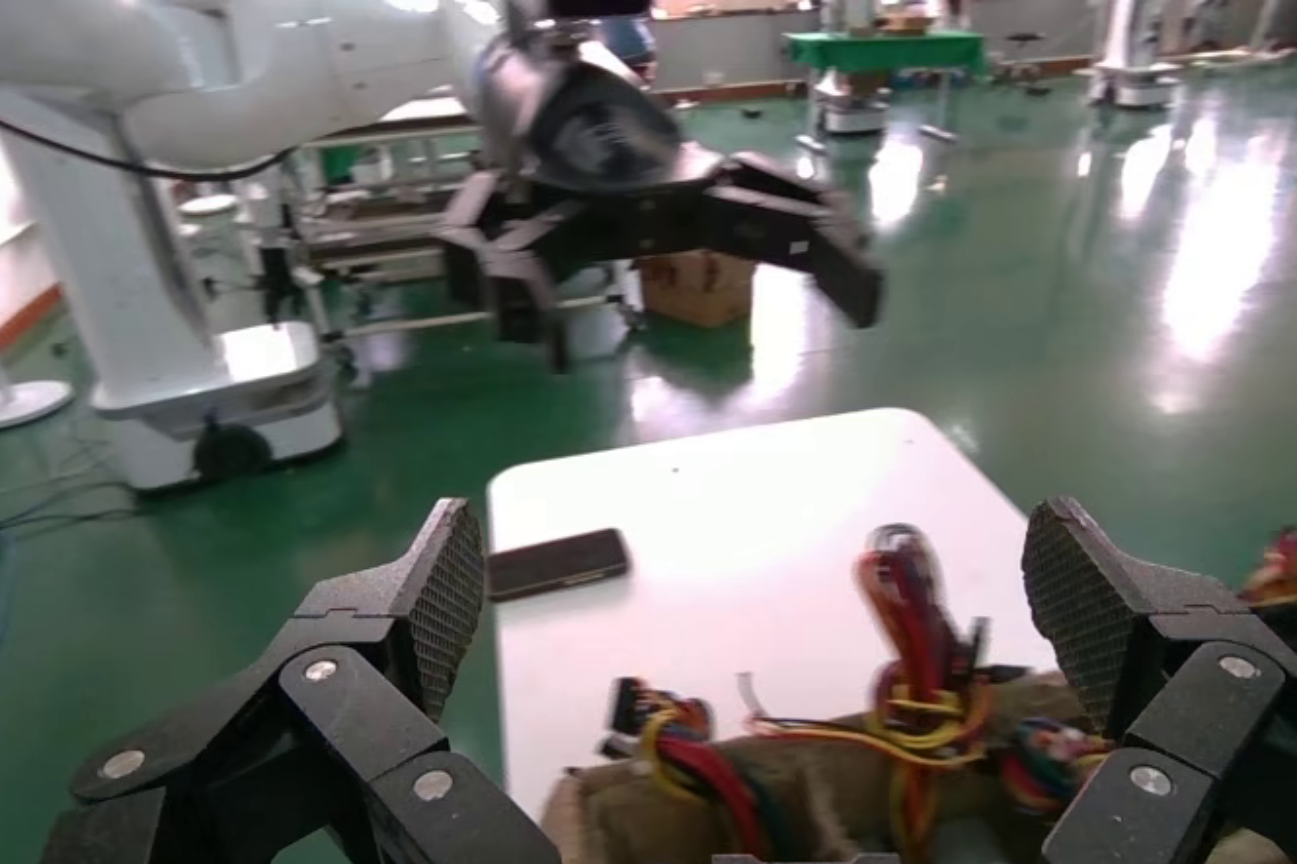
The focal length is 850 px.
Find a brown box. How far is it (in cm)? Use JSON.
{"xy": [695, 283], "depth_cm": 311.4}
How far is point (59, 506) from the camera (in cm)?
233.3
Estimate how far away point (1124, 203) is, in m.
4.37
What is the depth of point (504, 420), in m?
2.66
